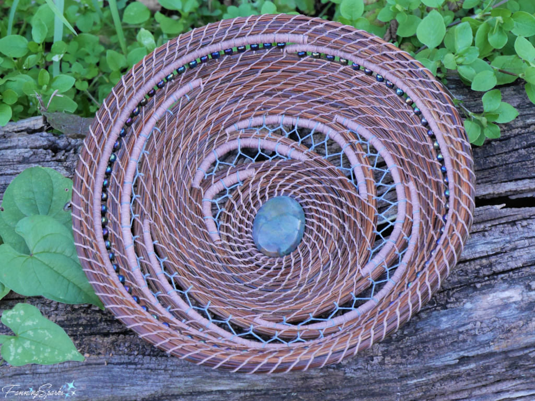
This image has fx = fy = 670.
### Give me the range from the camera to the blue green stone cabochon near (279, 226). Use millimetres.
about 378 mm

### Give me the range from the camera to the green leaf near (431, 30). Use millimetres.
about 377 mm

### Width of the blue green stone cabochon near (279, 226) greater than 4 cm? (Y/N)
N

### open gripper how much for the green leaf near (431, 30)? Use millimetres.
about 16 mm

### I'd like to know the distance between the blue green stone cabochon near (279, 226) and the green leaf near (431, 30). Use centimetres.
about 14 cm

